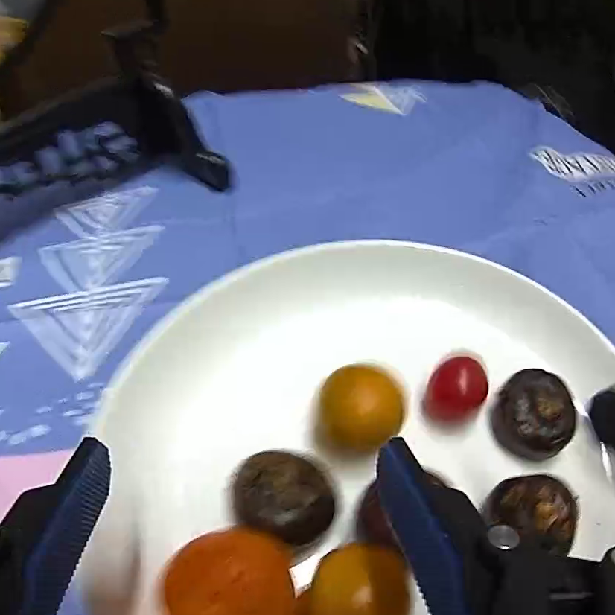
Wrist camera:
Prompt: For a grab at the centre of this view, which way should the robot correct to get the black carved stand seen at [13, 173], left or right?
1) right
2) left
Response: 2

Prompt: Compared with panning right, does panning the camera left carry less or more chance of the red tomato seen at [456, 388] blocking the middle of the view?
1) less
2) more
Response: 1

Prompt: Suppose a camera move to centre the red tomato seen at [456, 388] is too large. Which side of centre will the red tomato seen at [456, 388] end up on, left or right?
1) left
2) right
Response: 1

